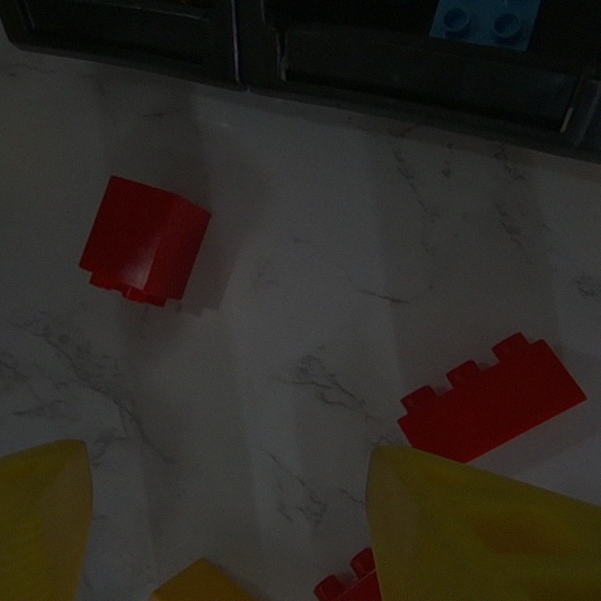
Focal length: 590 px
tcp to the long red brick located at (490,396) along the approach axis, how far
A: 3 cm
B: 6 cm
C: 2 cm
B
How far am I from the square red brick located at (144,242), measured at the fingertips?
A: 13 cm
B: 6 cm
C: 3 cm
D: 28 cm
A
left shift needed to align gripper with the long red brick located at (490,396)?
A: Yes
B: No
B
